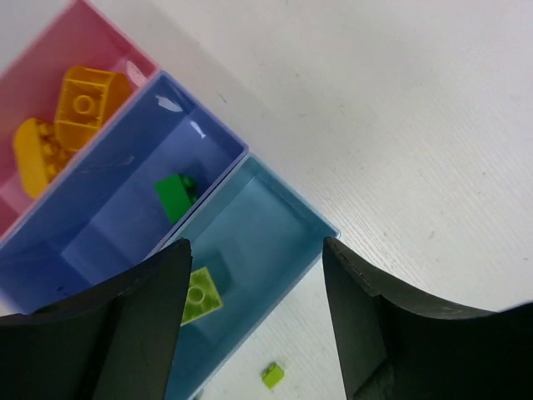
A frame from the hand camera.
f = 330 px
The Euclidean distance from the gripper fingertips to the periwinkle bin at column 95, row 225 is 17.8 cm.
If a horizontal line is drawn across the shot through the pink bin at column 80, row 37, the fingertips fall below it.
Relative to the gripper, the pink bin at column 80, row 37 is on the left.
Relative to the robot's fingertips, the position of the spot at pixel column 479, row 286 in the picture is lower.
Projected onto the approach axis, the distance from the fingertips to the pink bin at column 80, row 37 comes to 15.1 cm.
